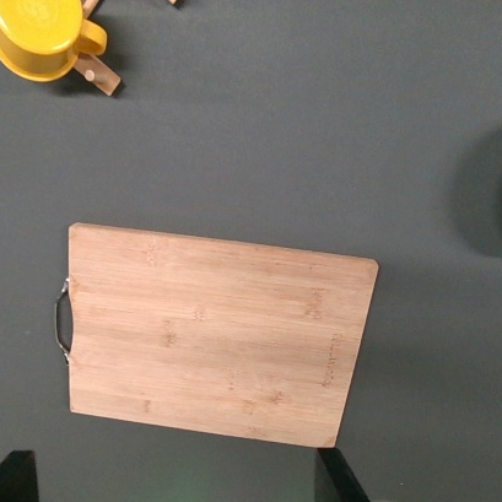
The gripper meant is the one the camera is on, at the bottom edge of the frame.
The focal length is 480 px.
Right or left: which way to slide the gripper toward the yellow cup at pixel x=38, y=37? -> left
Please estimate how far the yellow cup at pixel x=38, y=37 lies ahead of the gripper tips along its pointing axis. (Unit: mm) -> 217 mm
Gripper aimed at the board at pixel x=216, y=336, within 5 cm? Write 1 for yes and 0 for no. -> 1
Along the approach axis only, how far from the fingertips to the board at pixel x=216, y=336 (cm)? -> 37.6 cm
